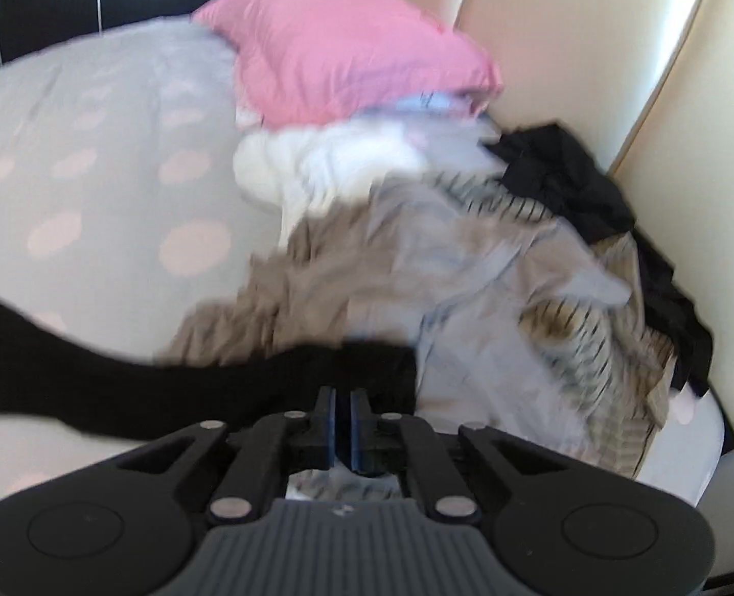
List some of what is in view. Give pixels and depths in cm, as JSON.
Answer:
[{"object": "black sleeve", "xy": [95, 376], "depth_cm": 23.0}, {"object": "bedspread", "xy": [70, 181], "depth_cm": 36.8}, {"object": "headboard", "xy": [580, 65], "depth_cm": 45.2}]

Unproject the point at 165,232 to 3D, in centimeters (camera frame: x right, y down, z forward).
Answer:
(-20.3, -6.8, 34.7)

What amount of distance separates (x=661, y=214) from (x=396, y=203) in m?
0.417

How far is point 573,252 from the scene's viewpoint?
30.7 centimetres

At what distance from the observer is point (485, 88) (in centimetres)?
61.5

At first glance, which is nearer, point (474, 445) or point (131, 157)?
point (474, 445)

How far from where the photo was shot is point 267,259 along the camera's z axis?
0.345 meters

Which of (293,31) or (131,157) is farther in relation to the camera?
(293,31)

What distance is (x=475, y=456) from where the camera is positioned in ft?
0.254

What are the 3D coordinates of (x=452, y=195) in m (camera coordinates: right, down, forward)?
(0.076, -0.091, 0.328)

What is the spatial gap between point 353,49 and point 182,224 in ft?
1.322

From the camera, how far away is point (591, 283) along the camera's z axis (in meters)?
0.271

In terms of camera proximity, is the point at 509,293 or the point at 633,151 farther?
the point at 633,151

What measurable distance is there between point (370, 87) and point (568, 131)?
31.5 cm

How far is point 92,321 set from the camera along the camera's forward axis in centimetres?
26.8

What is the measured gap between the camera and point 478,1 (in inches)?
22.66

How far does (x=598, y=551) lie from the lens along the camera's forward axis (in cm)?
4.1

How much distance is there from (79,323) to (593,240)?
1.834ft
